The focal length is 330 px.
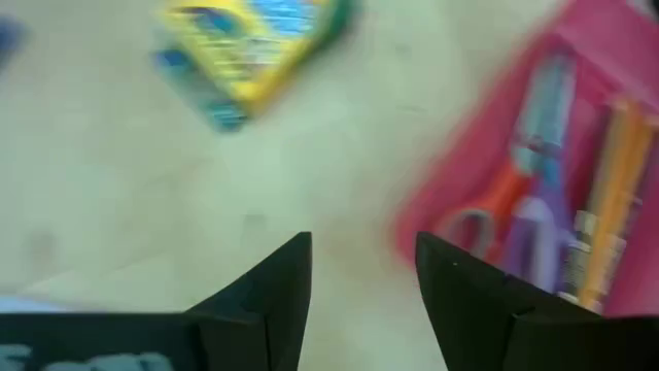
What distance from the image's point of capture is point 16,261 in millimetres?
202

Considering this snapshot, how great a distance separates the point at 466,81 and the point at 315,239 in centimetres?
15.4

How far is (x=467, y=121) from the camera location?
235 millimetres

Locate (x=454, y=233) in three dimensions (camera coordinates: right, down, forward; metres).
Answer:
(0.081, 0.031, 0.221)

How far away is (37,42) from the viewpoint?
214mm

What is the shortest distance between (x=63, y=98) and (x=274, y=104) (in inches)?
5.30

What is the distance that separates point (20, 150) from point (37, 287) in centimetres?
8.5

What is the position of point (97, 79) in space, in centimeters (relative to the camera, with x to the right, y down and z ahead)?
(-15.3, -6.9, 21.5)

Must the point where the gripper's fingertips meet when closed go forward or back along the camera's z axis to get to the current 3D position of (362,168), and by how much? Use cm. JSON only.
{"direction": "forward", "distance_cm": 11.7}

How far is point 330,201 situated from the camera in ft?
0.728

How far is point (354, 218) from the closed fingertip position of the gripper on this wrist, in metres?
0.113

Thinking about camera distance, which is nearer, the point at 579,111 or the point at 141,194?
the point at 141,194

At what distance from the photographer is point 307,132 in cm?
22.5

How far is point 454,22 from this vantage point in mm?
241

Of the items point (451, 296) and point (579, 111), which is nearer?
point (451, 296)

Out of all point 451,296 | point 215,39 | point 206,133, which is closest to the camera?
point 451,296

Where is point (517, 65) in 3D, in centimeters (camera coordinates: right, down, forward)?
(13.6, -8.8, 24.2)

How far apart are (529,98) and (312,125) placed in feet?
0.513

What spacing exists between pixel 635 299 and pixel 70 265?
1.194ft

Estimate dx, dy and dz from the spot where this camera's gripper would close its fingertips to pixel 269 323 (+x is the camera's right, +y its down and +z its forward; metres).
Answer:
(-0.022, 0.006, -0.050)

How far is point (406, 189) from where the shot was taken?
0.745 feet

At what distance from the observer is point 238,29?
199mm

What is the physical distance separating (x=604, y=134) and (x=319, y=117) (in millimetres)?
203

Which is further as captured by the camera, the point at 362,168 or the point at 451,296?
the point at 362,168

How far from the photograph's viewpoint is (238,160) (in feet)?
0.718

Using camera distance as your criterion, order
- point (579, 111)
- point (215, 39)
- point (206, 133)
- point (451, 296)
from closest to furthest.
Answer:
1. point (451, 296)
2. point (215, 39)
3. point (206, 133)
4. point (579, 111)

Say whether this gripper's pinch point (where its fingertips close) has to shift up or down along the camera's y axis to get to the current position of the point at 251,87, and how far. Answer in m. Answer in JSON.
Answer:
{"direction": "up", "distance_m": 0.077}
